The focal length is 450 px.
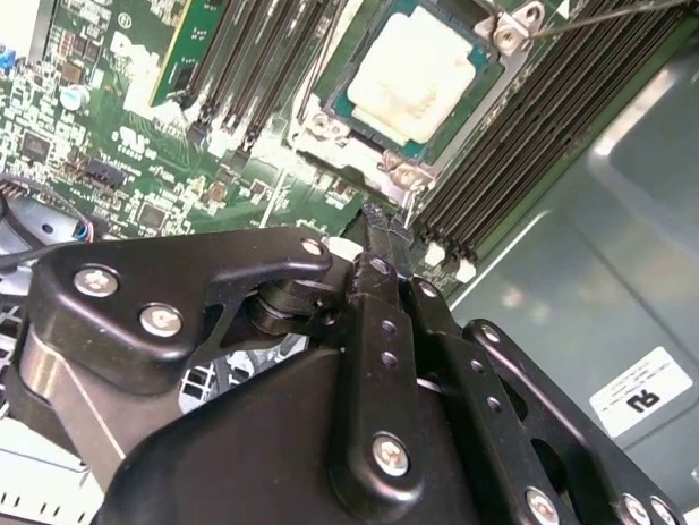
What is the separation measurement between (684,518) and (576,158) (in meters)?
0.17

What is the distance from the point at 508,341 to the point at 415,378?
0.05m

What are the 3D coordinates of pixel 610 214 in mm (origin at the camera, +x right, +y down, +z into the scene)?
(109, -20, 187)

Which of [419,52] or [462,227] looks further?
[462,227]

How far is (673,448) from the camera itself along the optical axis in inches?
5.09

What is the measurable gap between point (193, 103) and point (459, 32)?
11.4 cm

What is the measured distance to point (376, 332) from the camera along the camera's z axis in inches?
3.48

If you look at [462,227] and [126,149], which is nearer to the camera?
[126,149]

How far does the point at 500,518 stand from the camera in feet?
0.21

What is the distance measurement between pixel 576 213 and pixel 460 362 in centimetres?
14.3

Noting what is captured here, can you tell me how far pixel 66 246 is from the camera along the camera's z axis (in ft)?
0.24

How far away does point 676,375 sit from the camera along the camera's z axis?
0.14m

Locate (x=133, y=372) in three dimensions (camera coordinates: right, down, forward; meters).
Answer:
(-0.032, 0.016, 0.065)

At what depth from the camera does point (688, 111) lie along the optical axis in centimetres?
17.9

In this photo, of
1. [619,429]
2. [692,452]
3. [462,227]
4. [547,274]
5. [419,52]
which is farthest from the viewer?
[462,227]

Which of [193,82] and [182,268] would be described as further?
[193,82]

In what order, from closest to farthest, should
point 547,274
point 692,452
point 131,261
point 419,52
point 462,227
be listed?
1. point 131,261
2. point 692,452
3. point 419,52
4. point 547,274
5. point 462,227

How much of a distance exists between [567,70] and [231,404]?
19.6cm

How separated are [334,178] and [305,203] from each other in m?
0.02

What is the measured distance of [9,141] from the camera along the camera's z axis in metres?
0.20

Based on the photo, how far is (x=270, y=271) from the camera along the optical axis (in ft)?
0.33

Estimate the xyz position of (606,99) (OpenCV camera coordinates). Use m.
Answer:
(0.114, -0.072, 0.198)

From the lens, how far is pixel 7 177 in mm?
211
